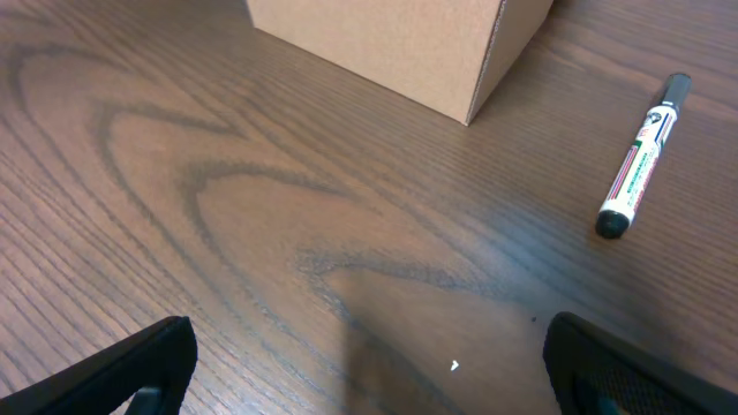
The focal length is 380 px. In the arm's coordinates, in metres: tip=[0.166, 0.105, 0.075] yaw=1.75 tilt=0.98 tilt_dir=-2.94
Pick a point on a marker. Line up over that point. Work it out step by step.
Marker: pixel (616, 217)
Spot straight below the gripper: (372, 383)
Error right in the picture: about 0.127 m
Error up in the picture: about 0.077 m
Picture right, in the arm's axes = (cos(yaw), sin(yaw)) = (cos(1.75), sin(1.75)) = (-0.178, 0.984)
Picture up, in the arm's axes = (-sin(yaw), cos(yaw)) = (-0.984, -0.178)
Move = error right * picture right + error up * picture up = 0.127 * (-0.178, 0.984) + 0.077 * (-0.984, -0.178) = (-0.098, 0.111) m
Goal = tip + move = (0.166, 0.105) + (-0.098, 0.111) = (0.068, 0.216) m
Distance to move = sqrt((-0.098)^2 + 0.111^2) = 0.148 m
Lined up before the move (within 0.02 m)? 0.148 >= 0.02, so no
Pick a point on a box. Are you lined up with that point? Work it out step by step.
Box: pixel (436, 47)
Spot straight below the gripper: (372, 383)
Error right in the picture: about 0.037 m
Error up in the picture: about 0.165 m
Picture right, in the arm's axes = (cos(yaw), sin(yaw)) = (cos(1.75), sin(1.75)) = (-0.178, 0.984)
Picture up, in the arm's axes = (-sin(yaw), cos(yaw)) = (-0.984, -0.178)
Move = error right * picture right + error up * picture up = 0.037 * (-0.178, 0.984) + 0.165 * (-0.984, -0.178) = (-0.169, 0.007) m
Goal = tip + move = (0.166, 0.105) + (-0.169, 0.007) = (-0.003, 0.112) m
Distance to move = sqrt((-0.169)^2 + 0.007^2) = 0.169 m
Lined up (within 0.02 m)? 0.169 >= 0.02, so no
